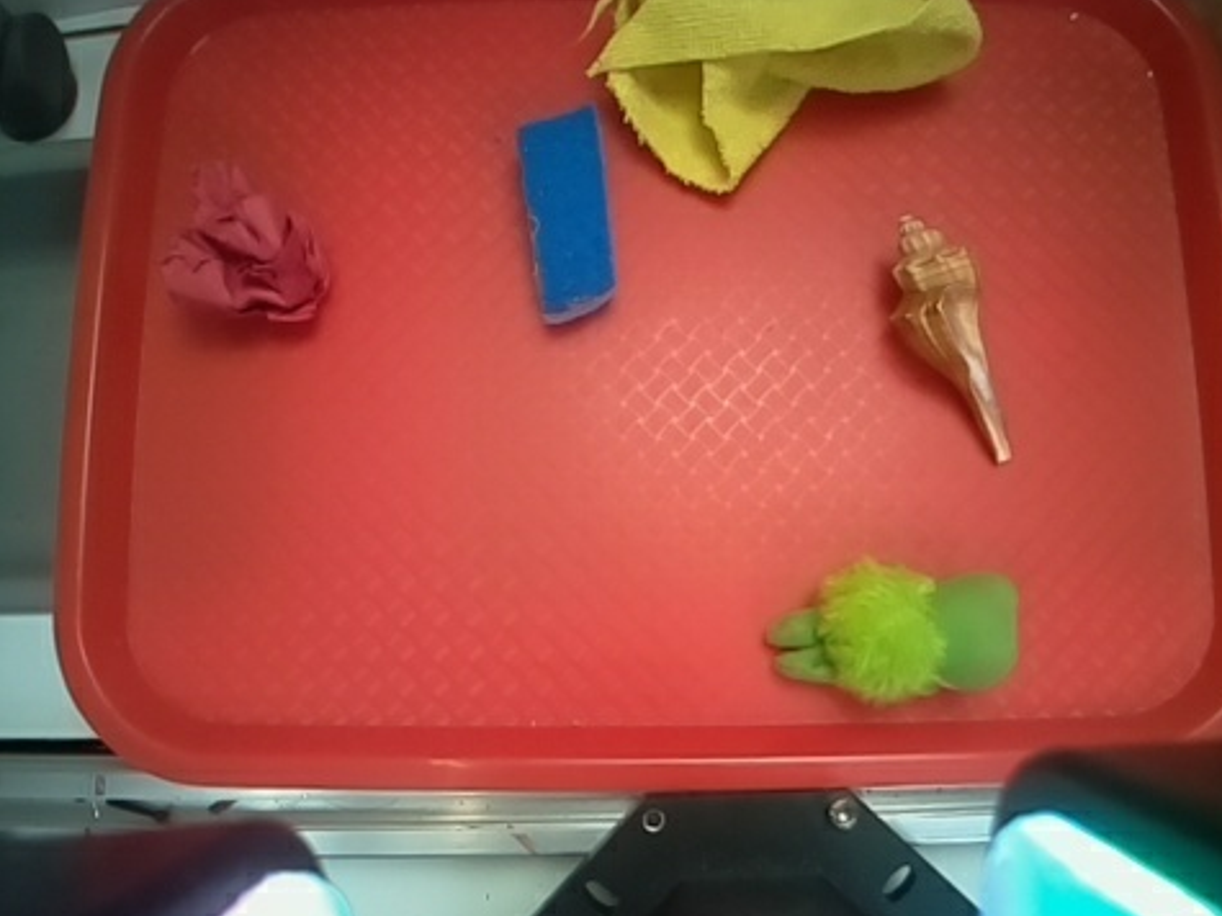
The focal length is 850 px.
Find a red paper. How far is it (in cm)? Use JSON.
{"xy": [240, 253], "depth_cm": 25.6}
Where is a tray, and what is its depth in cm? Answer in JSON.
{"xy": [101, 551], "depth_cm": 27.2}
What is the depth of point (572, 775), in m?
0.265
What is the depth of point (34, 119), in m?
0.290
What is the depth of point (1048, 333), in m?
0.287
